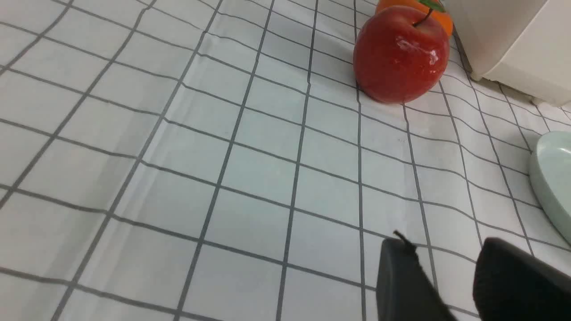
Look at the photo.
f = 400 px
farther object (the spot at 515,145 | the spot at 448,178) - the spot at 515,145
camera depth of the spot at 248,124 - 28 centimeters
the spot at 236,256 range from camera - 21 centimeters
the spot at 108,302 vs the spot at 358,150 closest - the spot at 108,302
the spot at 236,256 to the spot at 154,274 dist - 4 centimeters
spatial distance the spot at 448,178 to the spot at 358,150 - 8 centimeters
